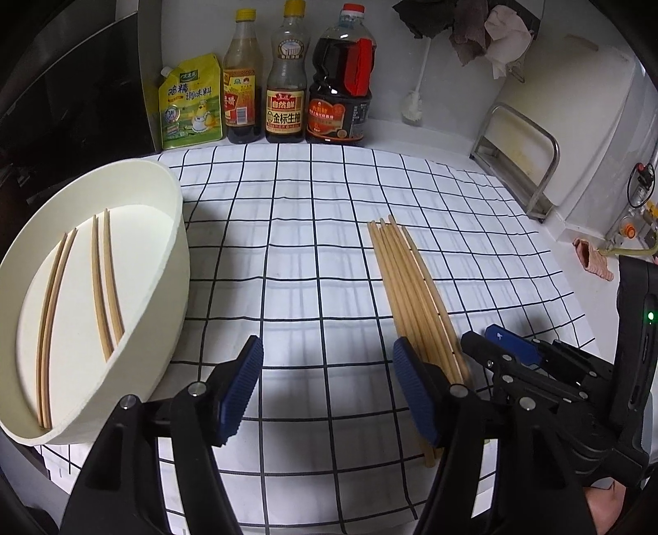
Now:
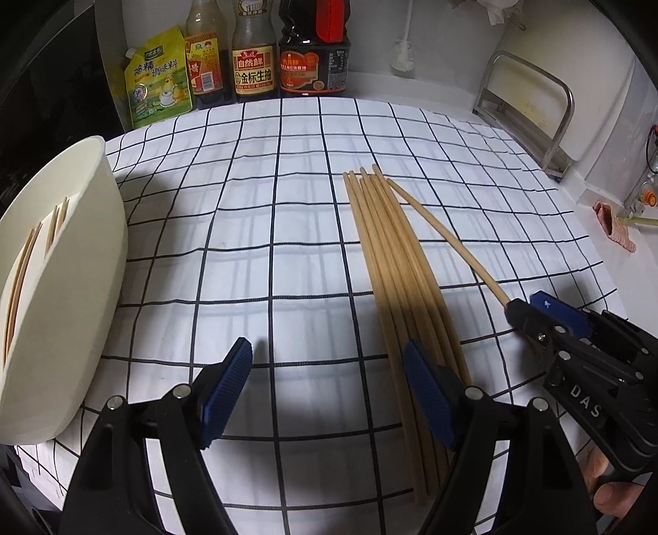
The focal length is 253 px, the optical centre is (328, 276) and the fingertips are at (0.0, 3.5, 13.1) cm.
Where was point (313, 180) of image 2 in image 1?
[344, 226]
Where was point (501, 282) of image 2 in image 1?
[483, 311]
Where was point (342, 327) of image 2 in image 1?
[372, 340]
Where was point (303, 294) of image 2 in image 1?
[344, 316]
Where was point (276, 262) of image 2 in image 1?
[323, 292]
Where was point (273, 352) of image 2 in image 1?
[325, 357]
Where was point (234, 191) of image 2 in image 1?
[280, 230]
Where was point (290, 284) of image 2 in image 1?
[334, 309]
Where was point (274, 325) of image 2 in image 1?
[325, 338]
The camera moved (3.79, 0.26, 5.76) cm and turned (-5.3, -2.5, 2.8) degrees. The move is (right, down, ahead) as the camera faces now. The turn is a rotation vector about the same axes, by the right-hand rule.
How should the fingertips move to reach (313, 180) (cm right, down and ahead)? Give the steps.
Match in image 1: (344, 226)
Lens distortion: small
Without the rotation = (344, 226) rotated by (5.3, 2.5, -2.8) degrees = (353, 200)
Parallax in x = 353 - 313 = 40 px
Pixels from centre = 353 - 328 = 25 px
Depth = (focal length · move right - pixels from centre · move ahead) / parallax = (253 · 3.79 - 25 · 5.76) / 40 = (958.87 - 144) / 40 = 814.87 / 40 = 20.4 cm
Right of the camera ≈ -1.2 cm
Down from the camera ≈ -8.2 cm
From the fingertips = (right, down, depth) - fingertips = (-1.2, -8.2, 20.4) - (0.0, 3.5, 13.1) = (-1.2, -11.7, 7.3) cm
If I closed now, would that point be between the fingertips? no
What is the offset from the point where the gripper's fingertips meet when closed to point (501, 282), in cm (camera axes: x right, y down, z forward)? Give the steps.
Match in image 1: (483, 311)
Lens distortion: too large to triangulate
Estimated depth ≈ 16.1 cm
Right of the camera ≈ 13.3 cm
Down from the camera ≈ 0.5 cm
From the fingertips = (right, down, depth) - fingertips = (13.3, 0.5, 16.1) - (0.0, 3.5, 13.1) = (13.3, -3.0, 3.0) cm
If I closed now, would that point be between the fingertips? no
